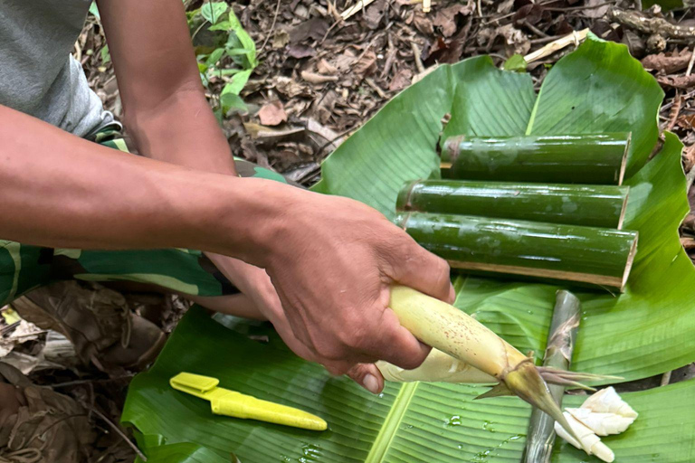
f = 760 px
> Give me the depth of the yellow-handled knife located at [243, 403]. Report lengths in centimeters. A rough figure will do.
71
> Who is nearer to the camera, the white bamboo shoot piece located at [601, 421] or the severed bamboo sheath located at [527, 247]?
white bamboo shoot piece
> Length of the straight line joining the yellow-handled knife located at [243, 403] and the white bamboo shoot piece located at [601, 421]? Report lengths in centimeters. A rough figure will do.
32
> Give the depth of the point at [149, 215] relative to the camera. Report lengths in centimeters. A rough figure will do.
49
